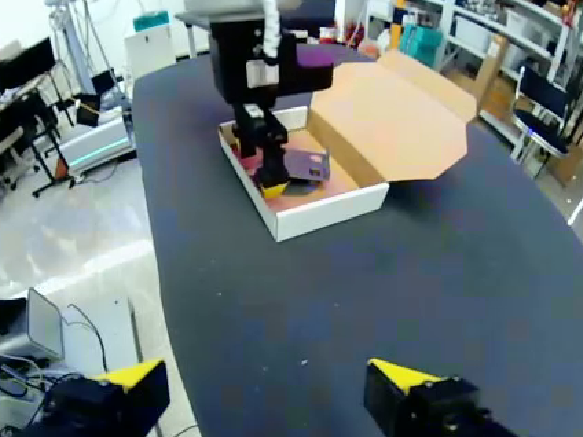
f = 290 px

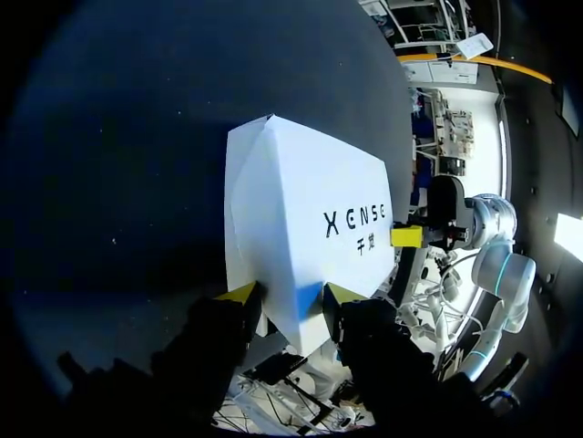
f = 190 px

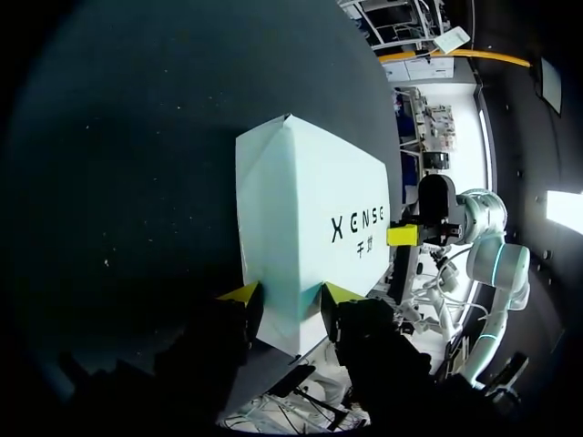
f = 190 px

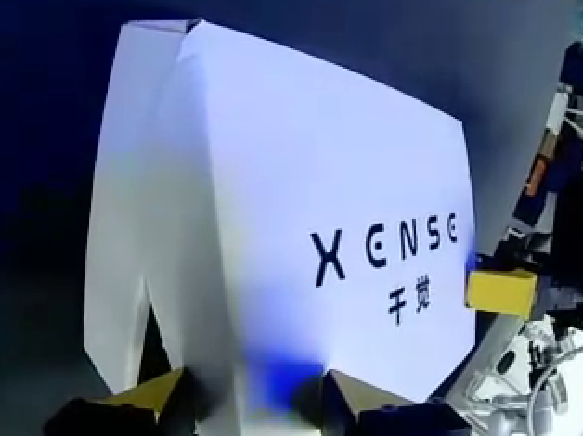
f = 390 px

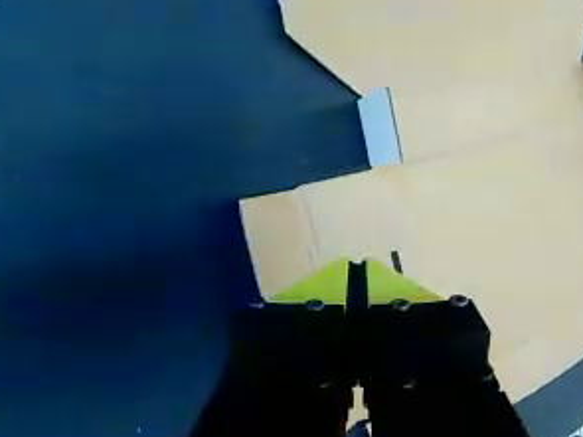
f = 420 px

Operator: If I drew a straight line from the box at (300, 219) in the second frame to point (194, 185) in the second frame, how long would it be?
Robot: Approximately 7.0 centimetres
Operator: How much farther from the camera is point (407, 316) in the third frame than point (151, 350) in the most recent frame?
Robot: 119.7 centimetres
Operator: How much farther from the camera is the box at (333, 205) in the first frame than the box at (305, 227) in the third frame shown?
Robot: 20.3 centimetres
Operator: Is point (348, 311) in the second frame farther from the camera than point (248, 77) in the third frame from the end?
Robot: No
